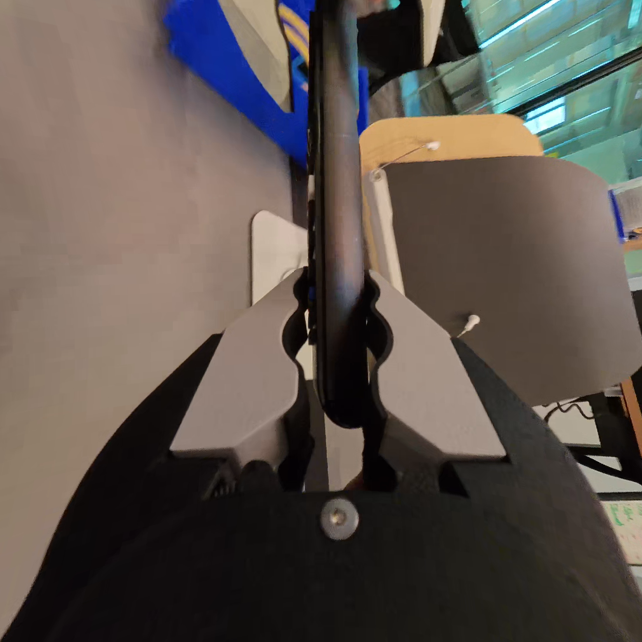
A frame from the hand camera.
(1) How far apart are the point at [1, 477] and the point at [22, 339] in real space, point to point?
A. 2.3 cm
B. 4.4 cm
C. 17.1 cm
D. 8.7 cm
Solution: D. 8.7 cm
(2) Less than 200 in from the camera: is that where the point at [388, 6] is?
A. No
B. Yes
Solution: B. Yes
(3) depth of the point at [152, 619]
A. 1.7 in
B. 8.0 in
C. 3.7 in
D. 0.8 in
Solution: A. 1.7 in
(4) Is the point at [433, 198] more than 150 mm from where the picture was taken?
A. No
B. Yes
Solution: B. Yes
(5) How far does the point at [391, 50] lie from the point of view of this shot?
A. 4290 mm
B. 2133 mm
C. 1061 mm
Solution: C. 1061 mm
